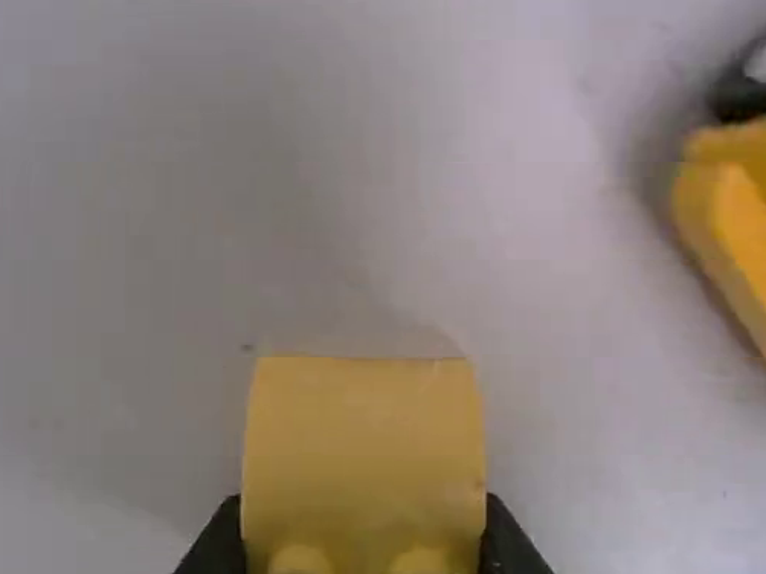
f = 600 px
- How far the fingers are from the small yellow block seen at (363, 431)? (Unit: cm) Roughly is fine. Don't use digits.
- Three centimetres.
